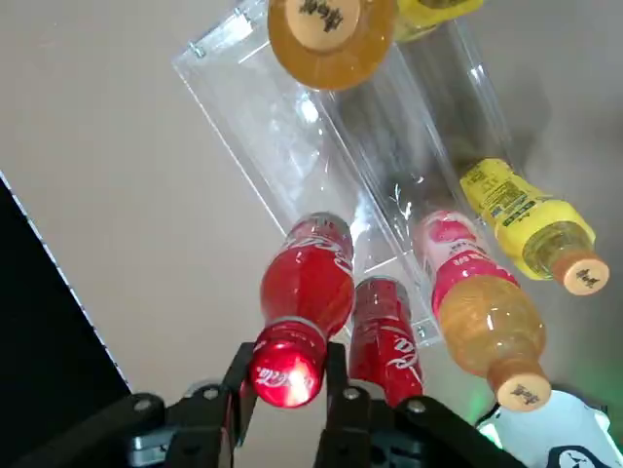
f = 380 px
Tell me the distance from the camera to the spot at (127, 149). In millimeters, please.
approx. 485 mm
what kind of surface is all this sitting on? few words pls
plain pale beige-grey surface
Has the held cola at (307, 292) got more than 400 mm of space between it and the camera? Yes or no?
no
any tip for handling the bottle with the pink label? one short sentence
Grip it around the body and keep it steady so it doesn't knock the bottles next to it.
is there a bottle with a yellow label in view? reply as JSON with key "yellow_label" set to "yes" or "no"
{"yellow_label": "yes"}
